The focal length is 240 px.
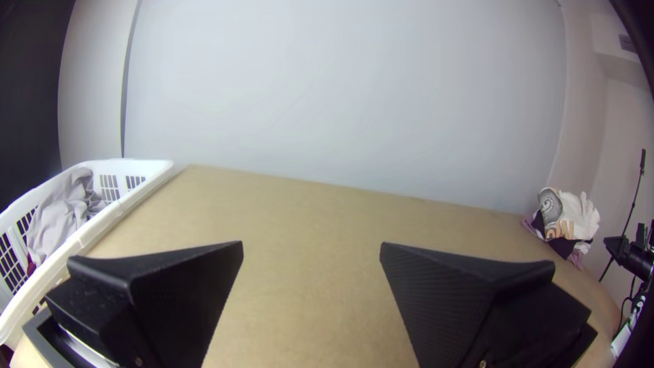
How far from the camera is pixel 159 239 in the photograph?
9.99 inches

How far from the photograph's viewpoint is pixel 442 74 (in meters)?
0.565

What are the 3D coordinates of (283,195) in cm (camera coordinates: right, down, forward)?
(-5.0, 1.4, 43.9)

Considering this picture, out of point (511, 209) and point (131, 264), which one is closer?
point (131, 264)

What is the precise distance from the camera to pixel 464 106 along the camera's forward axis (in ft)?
1.972

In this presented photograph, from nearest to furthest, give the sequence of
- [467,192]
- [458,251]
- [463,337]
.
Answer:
[463,337], [458,251], [467,192]

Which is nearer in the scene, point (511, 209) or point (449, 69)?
point (449, 69)

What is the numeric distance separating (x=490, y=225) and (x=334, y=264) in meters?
0.493

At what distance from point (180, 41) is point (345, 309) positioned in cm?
77.0

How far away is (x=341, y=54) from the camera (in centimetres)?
55.5

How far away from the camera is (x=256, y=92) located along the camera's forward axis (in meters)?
0.591

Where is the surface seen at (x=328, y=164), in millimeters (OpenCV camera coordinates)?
(52, -69, 669)

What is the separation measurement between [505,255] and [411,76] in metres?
0.524

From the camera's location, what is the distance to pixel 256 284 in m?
0.232

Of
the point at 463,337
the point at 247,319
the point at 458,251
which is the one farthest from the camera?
the point at 458,251

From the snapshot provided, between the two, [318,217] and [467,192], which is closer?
[318,217]

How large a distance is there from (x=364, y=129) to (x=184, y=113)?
532 mm

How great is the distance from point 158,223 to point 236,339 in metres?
0.209

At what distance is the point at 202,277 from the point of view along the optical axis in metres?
0.069

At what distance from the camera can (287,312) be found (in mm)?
206

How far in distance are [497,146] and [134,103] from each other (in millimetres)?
1279

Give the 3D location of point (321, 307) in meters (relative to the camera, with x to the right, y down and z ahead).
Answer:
(0.012, 0.121, 0.219)

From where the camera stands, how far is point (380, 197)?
52.0 cm
